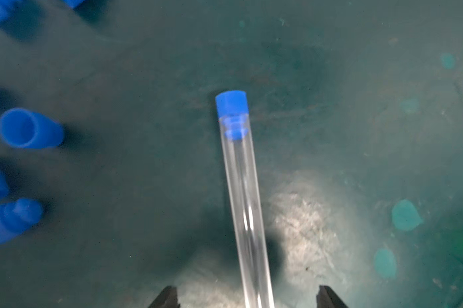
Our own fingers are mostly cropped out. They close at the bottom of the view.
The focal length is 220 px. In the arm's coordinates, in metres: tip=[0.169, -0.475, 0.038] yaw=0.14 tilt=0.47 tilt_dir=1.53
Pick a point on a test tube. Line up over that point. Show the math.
Test tube: at (233, 113)
Spot straight below the gripper: (243, 276)
Gap right in the picture ≈ -0.005 m
Gap up in the picture ≈ 0.081 m
Picture right, in the arm's axes = (cos(yaw), sin(yaw)) = (cos(0.14), sin(0.14)) = (0.990, 0.140)
Picture up, in the arm's axes = (-sin(yaw), cos(yaw)) = (-0.140, 0.990)
Move = gap right × picture right + gap up × picture up = -0.005 × (0.990, 0.140) + 0.081 × (-0.140, 0.990) = (-0.016, 0.079) m
Target = tip + move = (0.169, -0.475) + (-0.016, 0.079) = (0.153, -0.396) m
Length of the move = √((-0.016)² + 0.079²) = 0.081 m
Lined up before moving (within 0.02 m)? 0.081 ≥ 0.02, so no
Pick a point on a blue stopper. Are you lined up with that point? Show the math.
Blue stopper: at (27, 130)
Spot straight below the gripper: (243, 276)
Gap right in the picture ≈ -0.097 m
Gap up in the picture ≈ 0.071 m
Picture right, in the arm's axes = (cos(yaw), sin(yaw)) = (cos(0.14), sin(0.14)) = (0.990, 0.140)
Picture up, in the arm's axes = (-sin(yaw), cos(yaw)) = (-0.140, 0.990)
Move = gap right × picture right + gap up × picture up = -0.097 × (0.990, 0.140) + 0.071 × (-0.140, 0.990) = (-0.106, 0.057) m
Target = tip + move = (0.169, -0.475) + (-0.106, 0.057) = (0.063, -0.418) m
Length of the move = √((-0.106)² + 0.057²) = 0.120 m
Lined up (within 0.02 m)? 0.120 ≥ 0.02, so no
